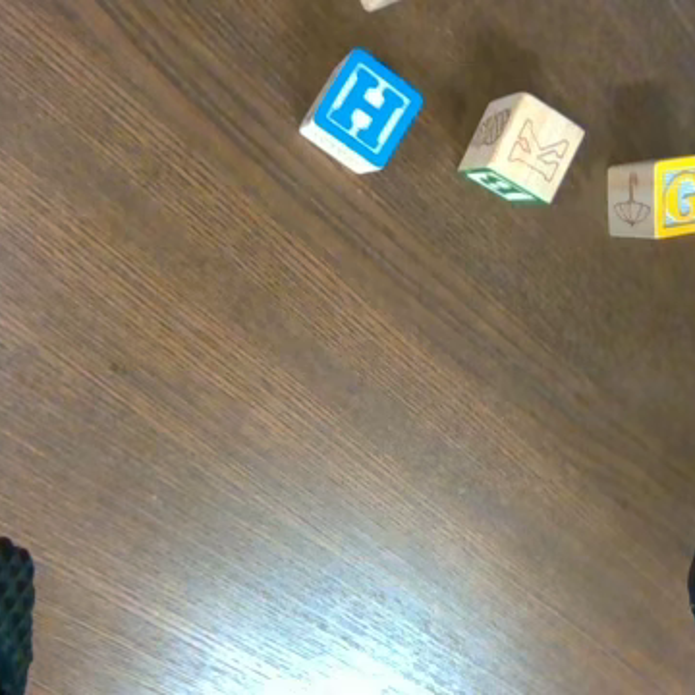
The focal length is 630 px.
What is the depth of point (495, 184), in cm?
24.8
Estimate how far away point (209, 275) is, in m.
0.245
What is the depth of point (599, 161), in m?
0.272
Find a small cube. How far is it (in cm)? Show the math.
Location: (365, 109)
Edges: (325, 88), (400, 138)
Span in the image = √((400 - 325)² + (138 - 88)²) = 90 px
True span ≈ 3.1 cm
Distance from the camera = focal length × true span / span in the image = 630 × 3.1 / 90 = 21.7 cm
